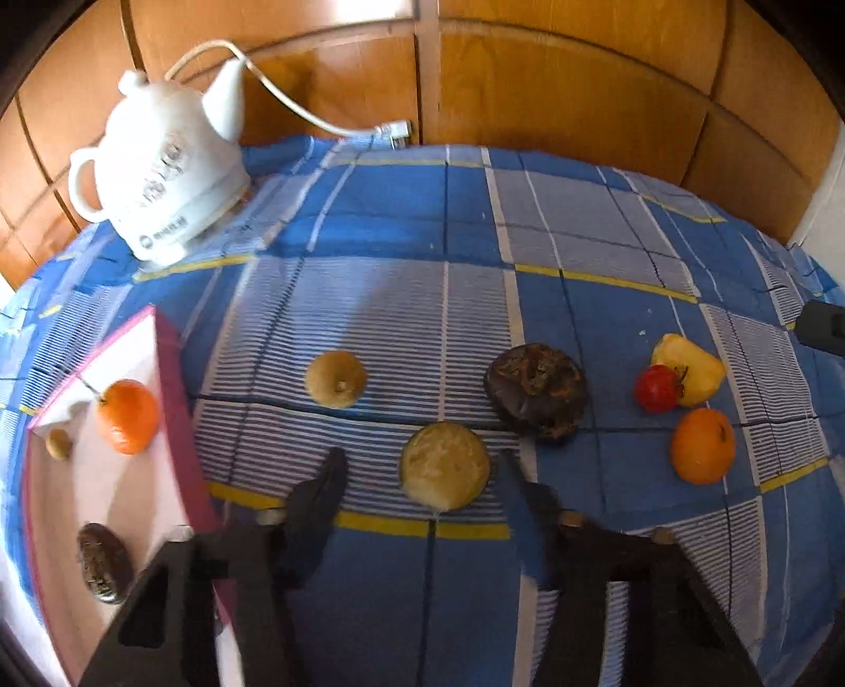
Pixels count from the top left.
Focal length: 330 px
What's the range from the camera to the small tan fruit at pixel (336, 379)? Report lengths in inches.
5.2
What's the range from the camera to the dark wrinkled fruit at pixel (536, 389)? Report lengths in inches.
5.0
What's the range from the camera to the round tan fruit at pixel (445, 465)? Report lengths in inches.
4.3
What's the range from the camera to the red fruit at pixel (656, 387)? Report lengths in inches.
5.2
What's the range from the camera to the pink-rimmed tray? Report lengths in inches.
5.3
